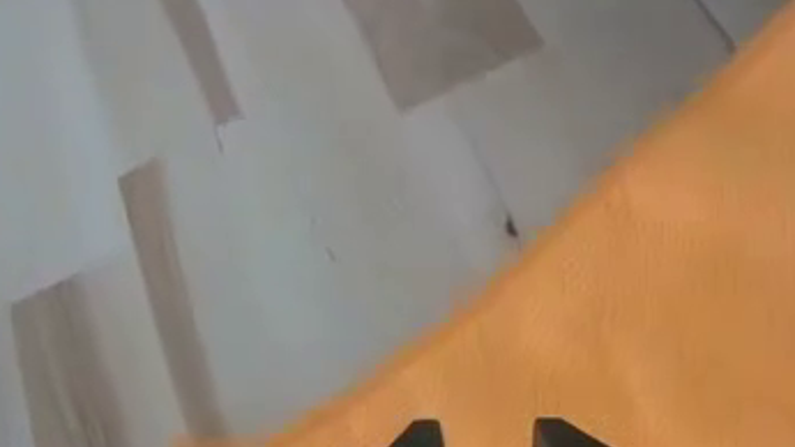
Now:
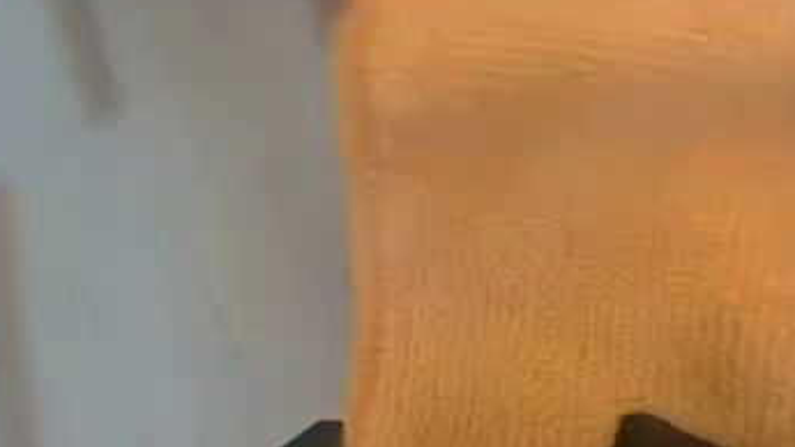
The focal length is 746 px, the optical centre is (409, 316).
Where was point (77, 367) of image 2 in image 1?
[230, 280]
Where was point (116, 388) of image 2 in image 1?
[258, 289]
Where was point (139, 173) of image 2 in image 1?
[266, 165]
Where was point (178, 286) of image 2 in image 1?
[296, 228]
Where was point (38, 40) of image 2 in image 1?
[189, 90]
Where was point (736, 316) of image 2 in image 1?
[631, 221]
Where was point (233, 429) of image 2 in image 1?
[338, 305]
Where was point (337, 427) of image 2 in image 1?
on the gripper
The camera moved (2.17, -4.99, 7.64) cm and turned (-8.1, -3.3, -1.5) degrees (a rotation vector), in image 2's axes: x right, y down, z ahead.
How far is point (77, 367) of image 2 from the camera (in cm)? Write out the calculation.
Match in image 1: (230, 280)
Lens distortion: small
Corrected for the turn = (230, 280) rotated by (8.1, 3.3, 1.5) degrees = (275, 170)
Disparity in x = 275 − 77 = 198 px
Pixels from centre = 275 − 409 = -134 px
Depth = (focal length × move right − pixels from centre × move ahead) / disparity = (746 × 2.17 − (-134) × 7.64) / 198 = (1618.82 − (-1023.76)) / 198 = 2642.58 / 198 = 13.3 cm
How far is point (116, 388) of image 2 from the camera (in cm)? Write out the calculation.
Match in image 1: (258, 289)
Lens distortion: small
Corrected for the turn = (258, 289) rotated by (8.1, 3.3, 1.5) degrees = (302, 179)
Disparity in y = 179 − 388 = -209 px
Pixels from centre = 179 − 316 = -137 px
Depth = (focal length × move down − pixels from centre × move ahead) / disparity = (746 × (-4.99) − (-137) × 7.64) / (-209) = (-3722.54 − (-1046.68)) / (-209) = -2675.86 / (-209) = 12.8 cm
